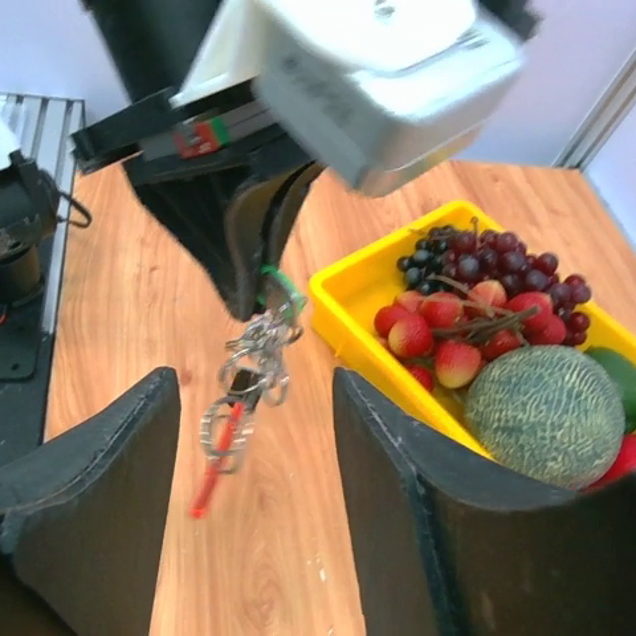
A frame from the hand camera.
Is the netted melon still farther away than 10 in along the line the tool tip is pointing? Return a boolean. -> False
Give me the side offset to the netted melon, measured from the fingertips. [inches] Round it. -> Right by 8 in
